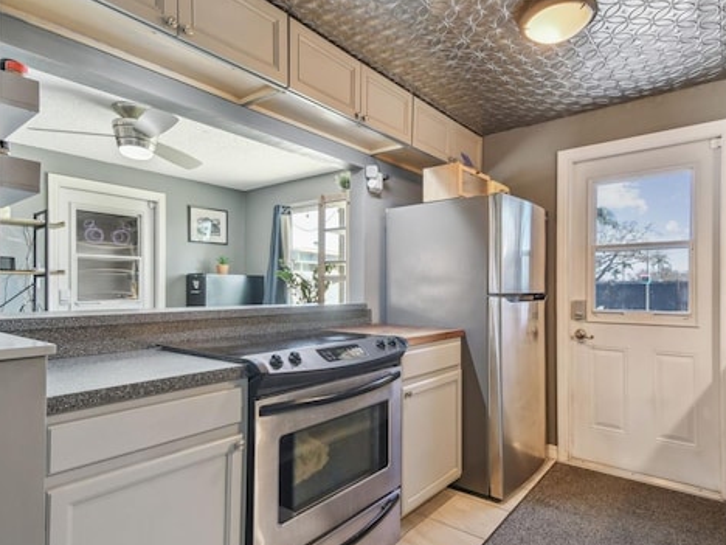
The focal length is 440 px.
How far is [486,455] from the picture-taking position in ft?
7.68

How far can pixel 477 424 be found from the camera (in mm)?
2373

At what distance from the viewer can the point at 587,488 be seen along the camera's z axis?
7.97ft

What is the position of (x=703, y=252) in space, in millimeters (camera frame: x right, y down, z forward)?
(1940, -114, 2363)

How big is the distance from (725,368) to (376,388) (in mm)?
1976

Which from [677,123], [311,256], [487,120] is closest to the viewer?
[677,123]

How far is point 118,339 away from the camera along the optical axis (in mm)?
1721

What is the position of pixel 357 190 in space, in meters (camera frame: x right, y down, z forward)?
(-0.02, -0.51, 2.77)

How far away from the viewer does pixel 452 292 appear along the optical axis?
247cm

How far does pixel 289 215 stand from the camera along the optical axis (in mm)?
4825

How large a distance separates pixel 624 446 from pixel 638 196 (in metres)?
1.55

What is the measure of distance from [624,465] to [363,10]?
9.45 feet

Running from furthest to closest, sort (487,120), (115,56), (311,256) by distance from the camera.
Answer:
(311,256) → (487,120) → (115,56)

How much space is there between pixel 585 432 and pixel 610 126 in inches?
77.7

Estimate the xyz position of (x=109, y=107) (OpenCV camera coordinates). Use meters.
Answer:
(-1.63, -1.06, 2.99)

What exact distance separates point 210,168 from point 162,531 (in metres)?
3.72

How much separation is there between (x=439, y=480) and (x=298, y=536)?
0.99 m

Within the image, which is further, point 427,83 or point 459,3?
point 427,83

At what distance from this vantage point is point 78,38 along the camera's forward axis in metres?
1.53

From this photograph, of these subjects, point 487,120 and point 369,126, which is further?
point 487,120

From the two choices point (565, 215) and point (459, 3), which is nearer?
point (459, 3)

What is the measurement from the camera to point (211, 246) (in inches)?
203

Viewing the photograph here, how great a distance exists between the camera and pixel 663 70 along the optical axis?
226 centimetres
